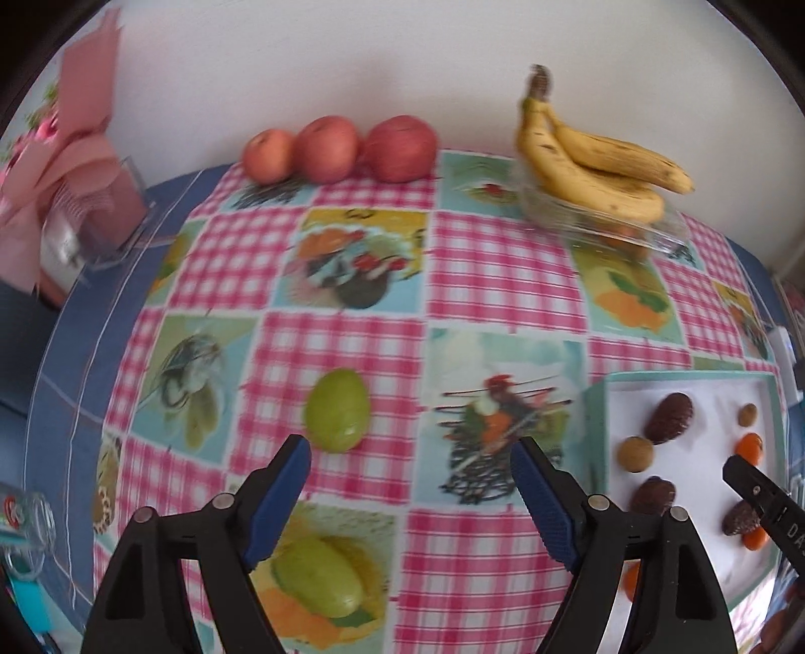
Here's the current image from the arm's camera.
Seen from the wrist camera, is moving the green fruit located at (336, 409) toward the dark wrinkled fruit located at (658, 427) a move to the right or to the left?
Answer: right
hey, in this photo is the brown round fruit located at (635, 453) on the left or right side of the green fruit located at (336, 409)?
Answer: right
Would the green fruit located at (336, 409) turn out too wide for fingers spreading to 25mm? Reply YES or NO.
Answer: YES
